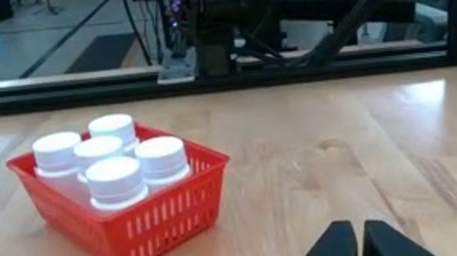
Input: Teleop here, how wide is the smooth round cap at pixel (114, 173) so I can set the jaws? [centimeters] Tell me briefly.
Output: Looks like 3.5 cm.
